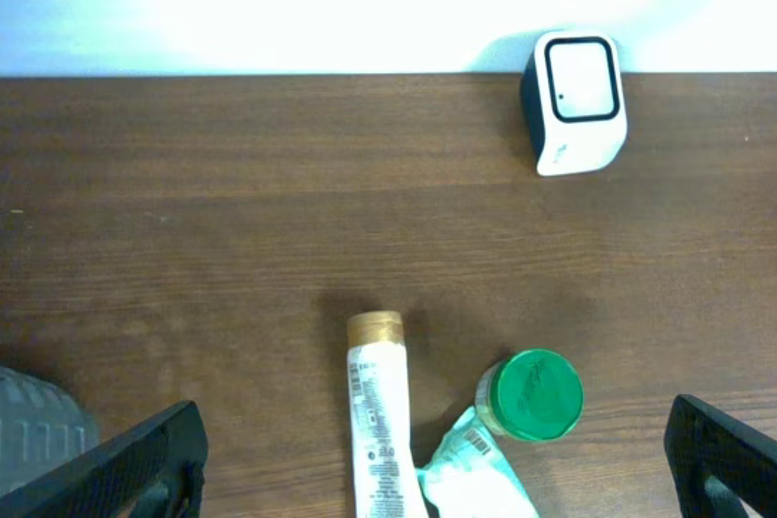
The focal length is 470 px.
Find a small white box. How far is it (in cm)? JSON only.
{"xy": [573, 105], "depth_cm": 45.7}
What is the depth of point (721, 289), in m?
0.488
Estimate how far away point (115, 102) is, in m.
0.473
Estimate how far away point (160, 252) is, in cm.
42.7
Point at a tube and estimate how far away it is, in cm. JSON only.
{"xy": [387, 494], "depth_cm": 34.7}
